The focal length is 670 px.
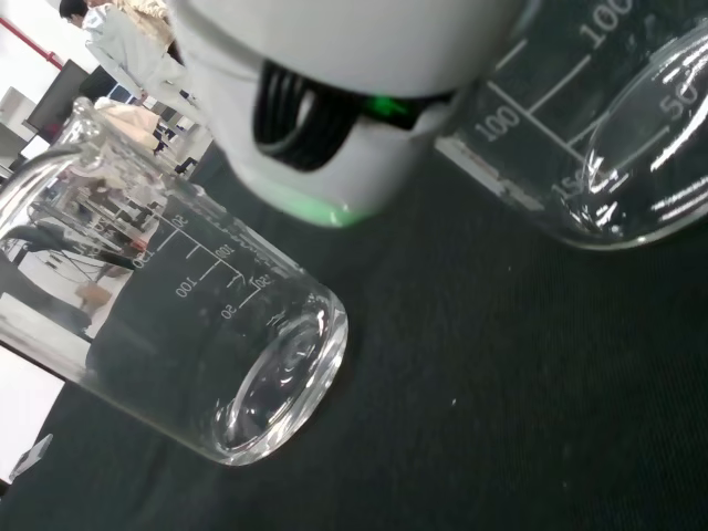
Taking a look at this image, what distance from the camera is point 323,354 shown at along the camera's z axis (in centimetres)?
19.9

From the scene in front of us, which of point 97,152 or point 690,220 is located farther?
point 97,152

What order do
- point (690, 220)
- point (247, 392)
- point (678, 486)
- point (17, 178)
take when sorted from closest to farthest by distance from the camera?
point (678, 486), point (690, 220), point (17, 178), point (247, 392)

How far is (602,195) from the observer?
0.431 ft

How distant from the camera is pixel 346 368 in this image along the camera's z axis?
19.1 centimetres

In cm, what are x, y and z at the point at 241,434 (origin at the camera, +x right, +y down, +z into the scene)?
(-3.3, 4.9, 19.7)

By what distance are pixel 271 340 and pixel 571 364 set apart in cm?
10.5

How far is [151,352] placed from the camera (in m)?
0.187

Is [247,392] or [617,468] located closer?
[617,468]

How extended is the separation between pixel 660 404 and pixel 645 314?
19 mm

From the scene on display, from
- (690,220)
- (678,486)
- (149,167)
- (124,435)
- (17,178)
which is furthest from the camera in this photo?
(124,435)

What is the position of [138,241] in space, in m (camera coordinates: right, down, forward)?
(-0.057, -0.007, 0.178)

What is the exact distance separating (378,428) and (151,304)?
71 mm

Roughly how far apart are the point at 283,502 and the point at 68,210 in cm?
9.0

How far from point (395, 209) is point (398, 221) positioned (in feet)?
0.034

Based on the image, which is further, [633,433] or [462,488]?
[462,488]

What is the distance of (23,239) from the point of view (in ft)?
0.523

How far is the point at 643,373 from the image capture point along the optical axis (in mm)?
113

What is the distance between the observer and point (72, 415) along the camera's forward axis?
0.419m

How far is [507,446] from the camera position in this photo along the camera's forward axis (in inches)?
4.97

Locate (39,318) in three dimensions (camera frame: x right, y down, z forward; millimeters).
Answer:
(-79, 13, 169)

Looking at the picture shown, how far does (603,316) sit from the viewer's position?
12.8 cm

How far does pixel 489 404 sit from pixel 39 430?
418 mm
